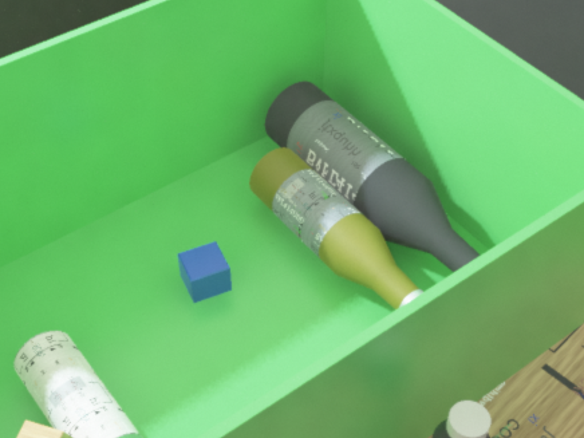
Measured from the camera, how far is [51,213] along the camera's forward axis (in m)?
0.860

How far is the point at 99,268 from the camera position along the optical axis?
33.86 inches

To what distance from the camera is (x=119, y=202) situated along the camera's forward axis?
910 millimetres

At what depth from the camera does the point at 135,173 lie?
899 mm

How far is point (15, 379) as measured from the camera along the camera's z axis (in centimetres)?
77.2

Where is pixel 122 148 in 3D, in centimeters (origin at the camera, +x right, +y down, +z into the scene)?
(-16.7, -7.0, 86.6)

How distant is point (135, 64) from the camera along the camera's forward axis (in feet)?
2.671

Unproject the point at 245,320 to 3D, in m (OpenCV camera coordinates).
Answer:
(-0.044, 0.096, 0.817)

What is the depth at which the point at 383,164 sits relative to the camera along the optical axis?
0.854 m

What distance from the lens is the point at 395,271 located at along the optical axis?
0.801m

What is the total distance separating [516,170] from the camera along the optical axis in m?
0.792
